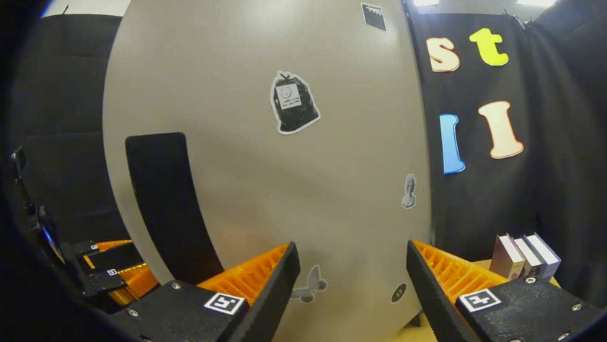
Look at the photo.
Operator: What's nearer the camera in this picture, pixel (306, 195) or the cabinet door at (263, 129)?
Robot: the cabinet door at (263, 129)
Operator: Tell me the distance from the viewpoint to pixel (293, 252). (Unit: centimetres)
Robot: approx. 15 centimeters
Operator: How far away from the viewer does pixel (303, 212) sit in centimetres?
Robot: approx. 17 centimeters
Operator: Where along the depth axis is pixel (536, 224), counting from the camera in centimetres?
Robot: approx. 58 centimeters
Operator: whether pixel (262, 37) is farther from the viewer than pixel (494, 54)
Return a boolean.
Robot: false
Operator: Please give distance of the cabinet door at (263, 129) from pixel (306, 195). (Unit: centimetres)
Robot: approx. 6 centimeters
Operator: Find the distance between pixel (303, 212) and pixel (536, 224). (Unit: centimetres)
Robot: approx. 107 centimeters
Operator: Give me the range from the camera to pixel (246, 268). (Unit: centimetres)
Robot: approx. 12 centimeters
